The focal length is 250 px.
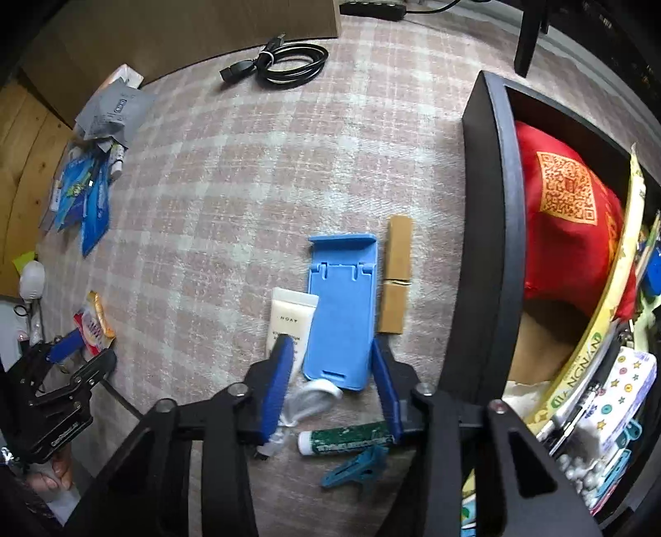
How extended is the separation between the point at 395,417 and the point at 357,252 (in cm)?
8.0

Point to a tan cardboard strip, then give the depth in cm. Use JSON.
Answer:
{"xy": [396, 273], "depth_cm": 11.8}

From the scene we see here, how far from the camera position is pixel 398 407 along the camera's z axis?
71 mm

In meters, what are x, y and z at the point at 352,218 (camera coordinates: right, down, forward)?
(0.012, -0.031, 0.136)

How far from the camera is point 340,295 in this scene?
126mm

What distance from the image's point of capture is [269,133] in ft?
0.488

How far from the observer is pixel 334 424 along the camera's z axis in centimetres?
12.8

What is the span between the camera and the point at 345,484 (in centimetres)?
12.3

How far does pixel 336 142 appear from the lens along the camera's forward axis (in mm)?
141

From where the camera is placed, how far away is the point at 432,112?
133mm

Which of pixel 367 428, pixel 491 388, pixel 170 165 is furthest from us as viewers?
pixel 170 165

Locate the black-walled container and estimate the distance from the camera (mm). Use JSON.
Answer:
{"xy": [492, 248], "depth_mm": 88}

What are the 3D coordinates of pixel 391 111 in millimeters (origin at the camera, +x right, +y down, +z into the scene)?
(40, -107, 137)

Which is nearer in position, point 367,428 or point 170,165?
point 367,428

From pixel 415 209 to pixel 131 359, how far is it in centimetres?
23.8

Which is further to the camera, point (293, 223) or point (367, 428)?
point (293, 223)

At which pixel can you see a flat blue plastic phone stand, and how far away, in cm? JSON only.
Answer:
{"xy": [342, 313], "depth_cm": 12.4}

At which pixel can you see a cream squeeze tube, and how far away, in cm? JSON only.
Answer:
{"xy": [288, 318], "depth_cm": 13.0}

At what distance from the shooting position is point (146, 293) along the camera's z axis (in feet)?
0.509

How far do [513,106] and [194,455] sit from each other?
0.319 m

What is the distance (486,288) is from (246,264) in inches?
4.94

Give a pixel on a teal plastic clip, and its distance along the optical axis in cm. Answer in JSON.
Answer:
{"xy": [357, 466], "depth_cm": 10.6}

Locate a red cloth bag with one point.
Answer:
[570, 215]
